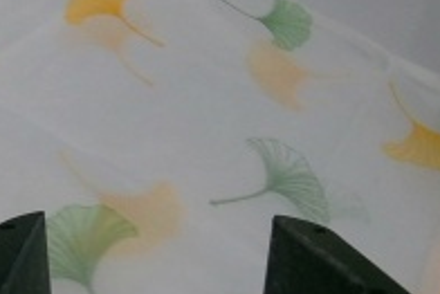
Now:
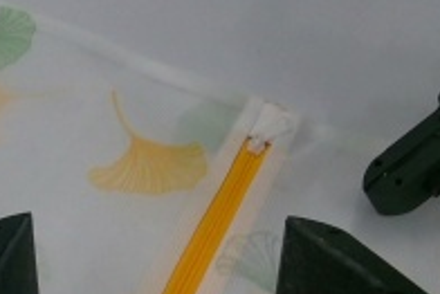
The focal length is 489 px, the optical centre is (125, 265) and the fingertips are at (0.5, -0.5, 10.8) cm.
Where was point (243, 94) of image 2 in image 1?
out of view
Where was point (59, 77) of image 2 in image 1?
[339, 64]
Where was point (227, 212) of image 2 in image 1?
out of view
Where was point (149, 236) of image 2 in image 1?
[437, 202]
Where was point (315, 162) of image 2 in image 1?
out of view
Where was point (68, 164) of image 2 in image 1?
[363, 136]
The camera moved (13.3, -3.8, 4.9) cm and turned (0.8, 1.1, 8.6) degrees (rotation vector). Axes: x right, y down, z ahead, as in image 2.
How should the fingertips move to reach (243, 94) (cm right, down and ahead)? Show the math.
Same point in image 1: out of view, so can't triangulate
Depth by eye ≈ 24.8 cm
Right of the camera = (x - centre x) · depth / focal length = (243 - 125) · 24.8 / 489 = 6.0 cm
Down from the camera = (y - centre y) · depth / focal length = (94 - 265) · 24.8 / 489 = -8.7 cm
Offset = (right, down, depth) - fingertips = (6.0, -8.7, 24.8) - (0.5, -0.5, 10.8) = (5.5, -8.2, 14.0) cm
Is that point where the fingertips would close? no
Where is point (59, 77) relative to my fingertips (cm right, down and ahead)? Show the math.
Same point in image 1: (339, 64)
Lens distortion: small
With the camera's turn undone = (339, 64) rotated by (-0.8, -1.1, -8.6) degrees = (295, 45)
Disparity in x = 295 - 59 = 236 px
Pixels from centre = 295 - 125 = 170 px
Depth = (focal length · move right - pixels from centre · move ahead) / disparity = (489 · 13.3 - 170 · 4.9) / 236 = (6503.7 - 833) / 236 = 5670.7 / 236 = 24.0 cm
Right of the camera = (x - centre x) · depth / focal length = (59 - 125) · 24.0 / 489 = -3.2 cm
Down from the camera = (y - centre y) · depth / focal length = (77 - 265) · 24.0 / 489 = -9.2 cm
Offset = (right, down, depth) - fingertips = (-3.2, -9.2, 24.0) - (0.5, -0.5, 10.8) = (-3.7, -8.7, 13.2) cm
Is that point where the fingertips would close? no
